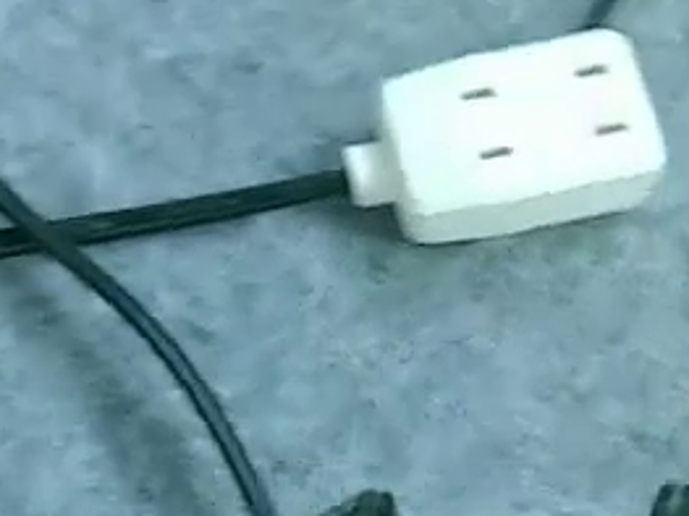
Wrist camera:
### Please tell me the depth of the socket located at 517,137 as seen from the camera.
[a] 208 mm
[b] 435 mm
[a]

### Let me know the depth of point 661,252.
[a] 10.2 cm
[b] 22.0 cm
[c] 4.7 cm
[b]

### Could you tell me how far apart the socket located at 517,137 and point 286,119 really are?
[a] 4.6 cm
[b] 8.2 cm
[a]

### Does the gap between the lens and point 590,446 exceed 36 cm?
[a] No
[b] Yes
[a]

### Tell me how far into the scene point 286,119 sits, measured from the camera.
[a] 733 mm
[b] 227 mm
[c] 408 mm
[b]

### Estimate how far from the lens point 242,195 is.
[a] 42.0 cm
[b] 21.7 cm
[b]

